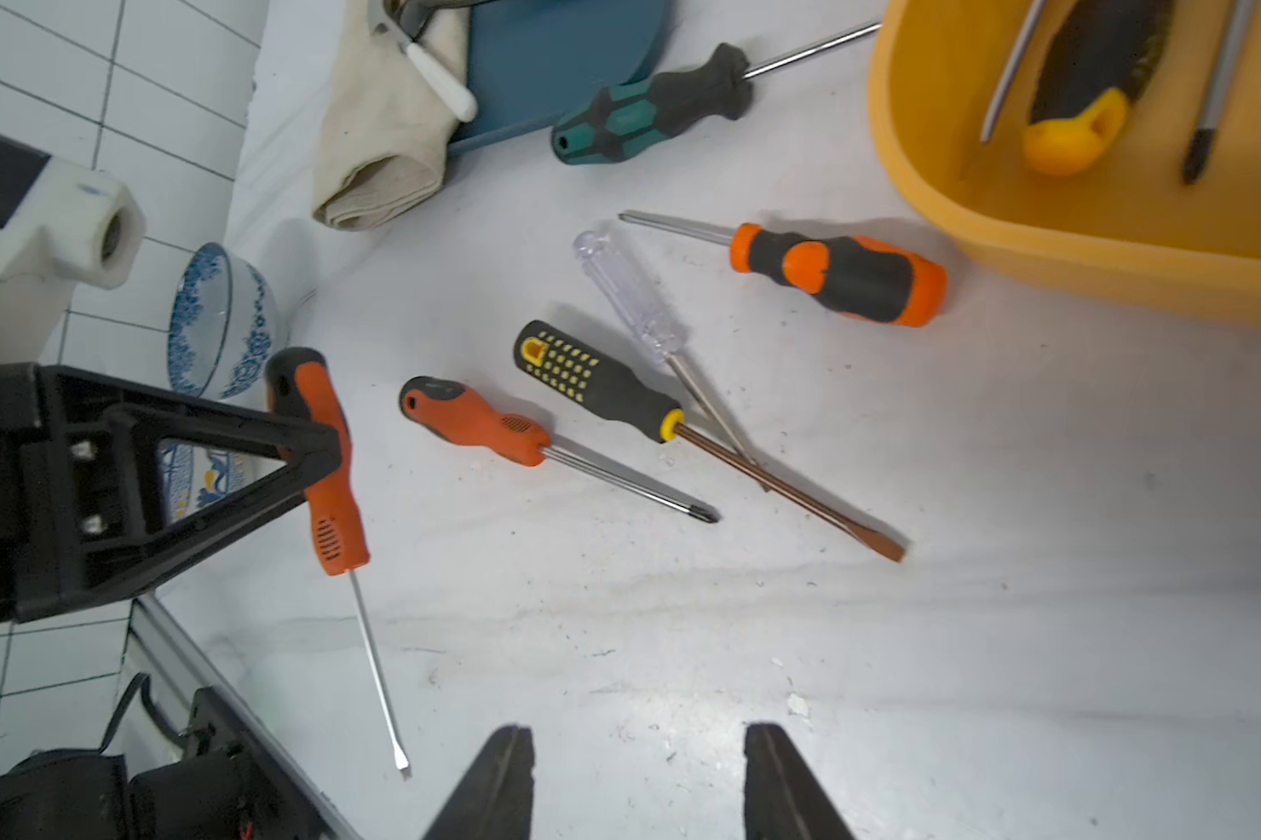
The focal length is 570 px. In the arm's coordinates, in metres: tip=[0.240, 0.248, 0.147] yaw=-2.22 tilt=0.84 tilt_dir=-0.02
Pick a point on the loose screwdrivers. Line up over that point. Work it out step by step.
Loose screwdrivers: pixel (611, 388)
Going straight down, the gripper lands at: (843, 643)
Offset right in the image ≈ -0.087 m
Offset up in the image ≈ 0.095 m
Image right, in the arm's axes = (cos(yaw), sin(yaw)) = (cos(-2.22), sin(-2.22)) = (-0.605, -0.797)
Image up, in the arm's axes = (-sin(yaw), cos(yaw)) = (0.797, -0.605)
Move = offset right × image right + offset up × image up = -0.087 × (-0.605, -0.797) + 0.095 × (0.797, -0.605) = (0.128, 0.012) m
Target = tip + move = (0.240, 0.248) + (0.128, 0.012) = (0.368, 0.260) m
Distance to move = √(0.128² + 0.012²) = 0.129 m
Lined up before the move (within 0.02 m)? 0.129 ≥ 0.02, so no
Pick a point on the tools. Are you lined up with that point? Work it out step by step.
Tools: pixel (1098, 49)
Going straight down, the gripper lands at: (843, 643)
Offset right in the image ≈ 0.087 m
Offset up in the image ≈ 0.158 m
Image right, in the arm's axes = (cos(yaw), sin(yaw)) = (cos(-2.22), sin(-2.22)) = (-0.605, -0.797)
Image up, in the arm's axes = (-sin(yaw), cos(yaw)) = (0.797, -0.605)
Move = offset right × image right + offset up × image up = 0.087 × (-0.605, -0.797) + 0.158 × (0.797, -0.605) = (0.073, -0.165) m
Target = tip + move = (0.240, 0.248) + (0.073, -0.165) = (0.313, 0.083) m
Distance to move = √(0.073² + (-0.165)²) = 0.180 m
Lined up (within 0.02 m)? 0.180 ≥ 0.02, so no
